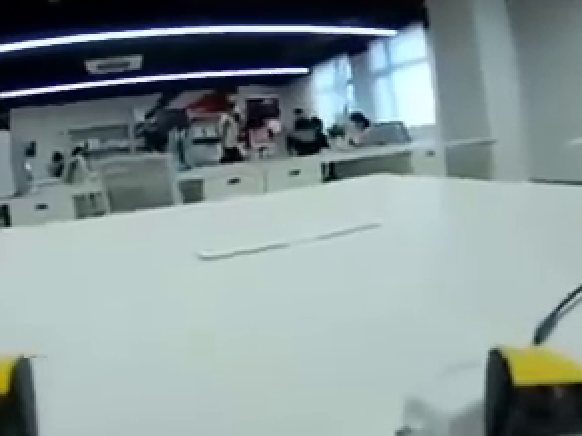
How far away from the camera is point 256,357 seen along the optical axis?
0.963 ft

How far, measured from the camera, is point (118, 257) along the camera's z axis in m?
0.61

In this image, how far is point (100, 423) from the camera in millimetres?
210

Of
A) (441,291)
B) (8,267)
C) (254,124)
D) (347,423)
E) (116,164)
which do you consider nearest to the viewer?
(347,423)

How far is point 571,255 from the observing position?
1.272 feet

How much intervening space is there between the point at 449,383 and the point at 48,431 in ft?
0.72

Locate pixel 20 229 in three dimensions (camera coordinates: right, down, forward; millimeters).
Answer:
(-701, 51, 937)

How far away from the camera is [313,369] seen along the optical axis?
0.27 m

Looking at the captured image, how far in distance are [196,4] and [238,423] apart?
191.81 inches

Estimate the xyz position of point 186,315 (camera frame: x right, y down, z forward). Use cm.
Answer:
(-9.6, 9.3, 38.0)

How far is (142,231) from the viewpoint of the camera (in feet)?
2.66

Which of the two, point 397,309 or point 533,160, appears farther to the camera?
point 533,160

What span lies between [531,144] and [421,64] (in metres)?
1.96

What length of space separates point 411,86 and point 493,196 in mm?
5509

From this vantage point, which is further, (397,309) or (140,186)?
(140,186)

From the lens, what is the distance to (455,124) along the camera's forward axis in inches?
183.66

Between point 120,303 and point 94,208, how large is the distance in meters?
2.04

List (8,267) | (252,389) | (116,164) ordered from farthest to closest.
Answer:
1. (116,164)
2. (8,267)
3. (252,389)

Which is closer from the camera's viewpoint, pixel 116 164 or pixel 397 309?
pixel 397 309

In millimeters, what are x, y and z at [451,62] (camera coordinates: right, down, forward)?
(1939, -1776, 4476)

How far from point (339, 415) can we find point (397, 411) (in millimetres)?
32

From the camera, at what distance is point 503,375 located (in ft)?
0.29

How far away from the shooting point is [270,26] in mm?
4919
